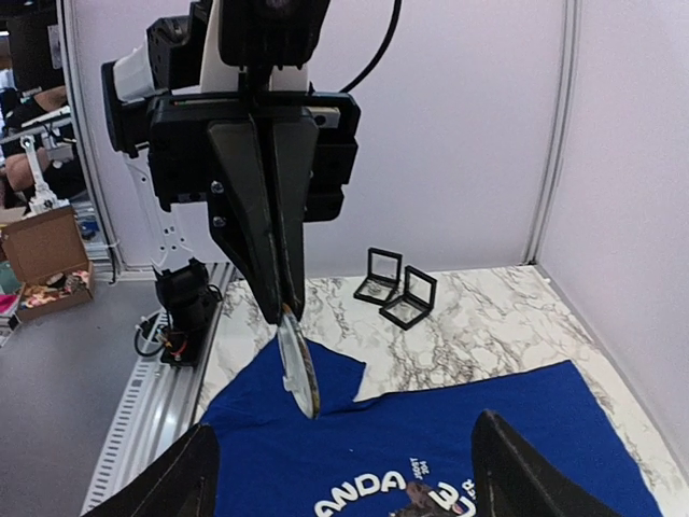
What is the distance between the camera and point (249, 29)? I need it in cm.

10.9cm

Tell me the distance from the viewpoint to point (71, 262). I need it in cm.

73.8cm

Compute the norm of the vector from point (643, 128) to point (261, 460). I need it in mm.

784mm

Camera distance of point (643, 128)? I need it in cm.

45.5cm

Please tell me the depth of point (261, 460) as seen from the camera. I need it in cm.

41.8cm

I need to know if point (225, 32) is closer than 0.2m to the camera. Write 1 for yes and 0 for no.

1

